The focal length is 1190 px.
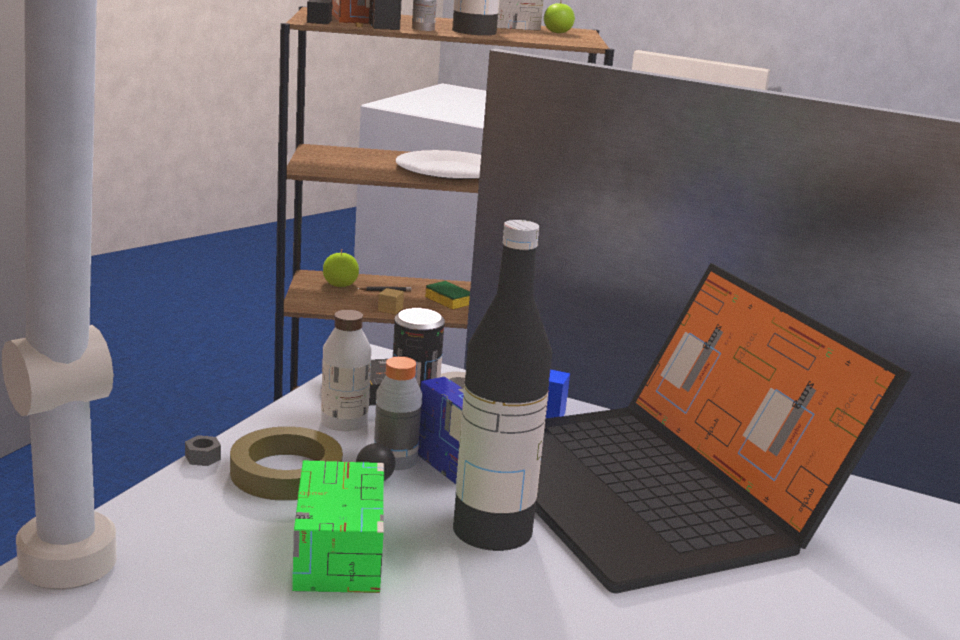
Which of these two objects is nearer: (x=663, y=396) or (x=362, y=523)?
(x=362, y=523)

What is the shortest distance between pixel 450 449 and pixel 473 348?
188 mm

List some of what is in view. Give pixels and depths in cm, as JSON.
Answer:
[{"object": "nut", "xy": [203, 450], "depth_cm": 119.1}, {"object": "laptop", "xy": [716, 443], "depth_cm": 125.1}]

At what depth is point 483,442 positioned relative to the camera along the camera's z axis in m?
1.06

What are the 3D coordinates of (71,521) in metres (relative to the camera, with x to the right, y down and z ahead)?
(-0.337, 0.166, 0.980)

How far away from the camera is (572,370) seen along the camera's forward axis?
1.76 meters

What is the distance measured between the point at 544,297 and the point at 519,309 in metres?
0.72

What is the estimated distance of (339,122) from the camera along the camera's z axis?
5102 millimetres

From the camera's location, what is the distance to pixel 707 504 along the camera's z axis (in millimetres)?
1178

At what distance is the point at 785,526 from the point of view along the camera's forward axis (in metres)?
1.14

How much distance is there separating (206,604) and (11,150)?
2.10 m

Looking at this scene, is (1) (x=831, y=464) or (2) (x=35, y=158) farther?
(1) (x=831, y=464)

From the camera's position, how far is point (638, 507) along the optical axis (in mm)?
1162

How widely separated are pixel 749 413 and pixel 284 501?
48.1cm

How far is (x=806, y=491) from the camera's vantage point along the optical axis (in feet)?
3.73

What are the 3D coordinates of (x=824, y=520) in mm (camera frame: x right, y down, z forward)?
(346, 201, 1193)

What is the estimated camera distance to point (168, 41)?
439.2 cm

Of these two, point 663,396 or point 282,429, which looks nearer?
point 282,429
